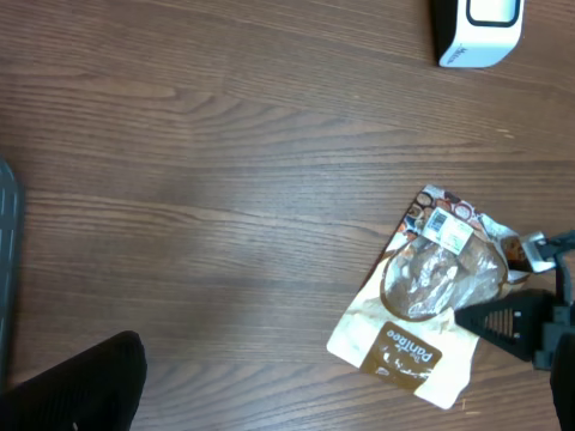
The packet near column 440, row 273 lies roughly 408 millimetres from the fingertips.
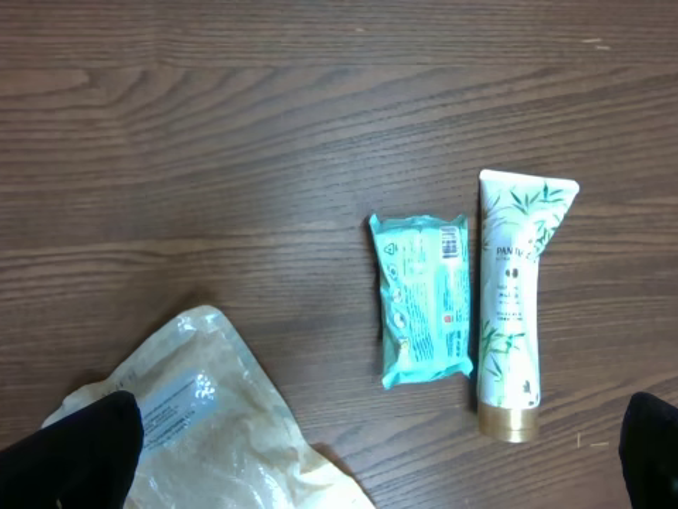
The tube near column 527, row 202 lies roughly 299 millimetres from the fingertips.
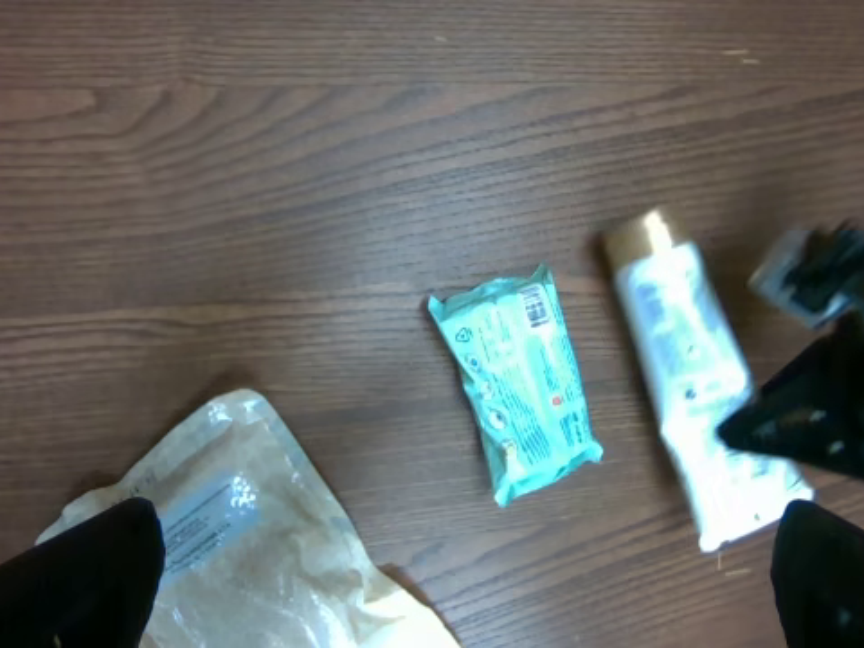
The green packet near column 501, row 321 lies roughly 253 millimetres from the fingertips.
